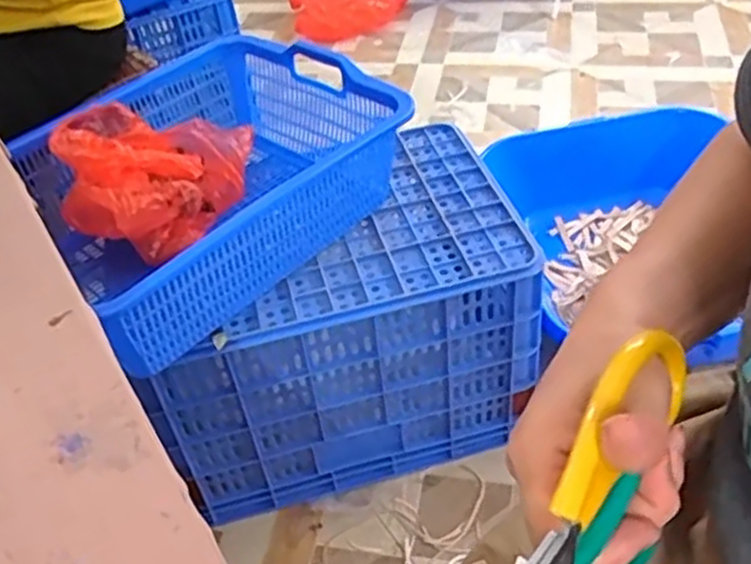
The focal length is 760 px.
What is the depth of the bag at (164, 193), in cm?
102.3
